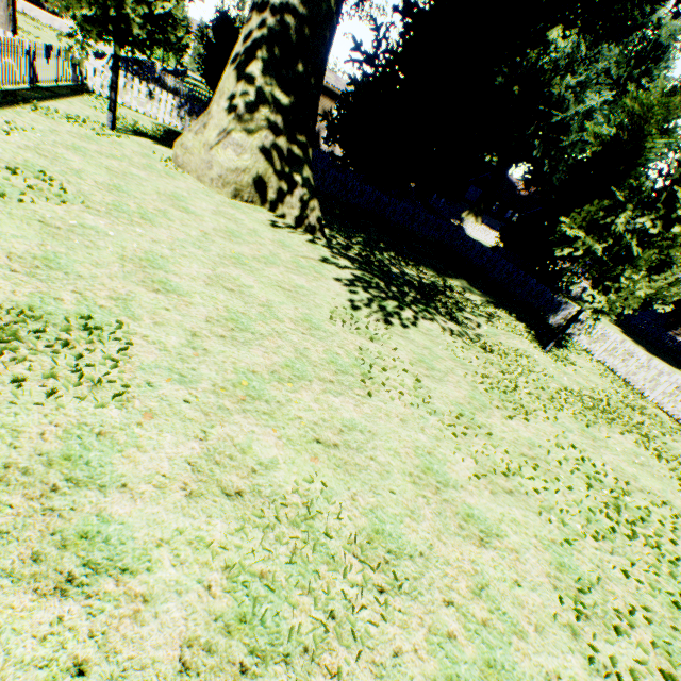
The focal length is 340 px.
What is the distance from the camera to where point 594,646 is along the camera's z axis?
3504 mm

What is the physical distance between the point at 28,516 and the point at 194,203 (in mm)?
8485

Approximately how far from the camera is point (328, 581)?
2965 millimetres

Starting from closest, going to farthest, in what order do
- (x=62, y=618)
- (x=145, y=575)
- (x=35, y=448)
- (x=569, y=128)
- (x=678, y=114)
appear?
(x=62, y=618) → (x=145, y=575) → (x=35, y=448) → (x=678, y=114) → (x=569, y=128)

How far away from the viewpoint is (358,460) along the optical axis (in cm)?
425

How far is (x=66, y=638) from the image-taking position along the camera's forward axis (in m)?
2.07

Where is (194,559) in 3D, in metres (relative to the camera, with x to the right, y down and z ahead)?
(-1.15, 1.72, 2.68)

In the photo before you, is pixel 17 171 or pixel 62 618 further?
pixel 17 171

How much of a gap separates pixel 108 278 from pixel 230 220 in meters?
4.85

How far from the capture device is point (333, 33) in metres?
9.81

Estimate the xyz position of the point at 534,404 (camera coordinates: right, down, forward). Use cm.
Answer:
(457, 151, 801)

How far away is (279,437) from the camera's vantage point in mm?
4004

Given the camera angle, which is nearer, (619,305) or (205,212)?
(205,212)

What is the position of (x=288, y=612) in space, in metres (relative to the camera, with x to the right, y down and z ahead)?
(-0.40, 2.13, 2.66)

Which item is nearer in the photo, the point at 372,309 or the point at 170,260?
the point at 170,260

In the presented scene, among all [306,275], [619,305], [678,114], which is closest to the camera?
[306,275]

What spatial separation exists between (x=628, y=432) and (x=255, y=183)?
508 inches

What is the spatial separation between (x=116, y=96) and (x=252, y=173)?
5.13 metres

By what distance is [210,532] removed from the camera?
9.45 ft

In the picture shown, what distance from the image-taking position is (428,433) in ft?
17.5

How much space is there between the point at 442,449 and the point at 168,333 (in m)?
4.28

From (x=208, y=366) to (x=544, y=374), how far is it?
31.1ft

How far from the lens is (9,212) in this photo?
209 inches
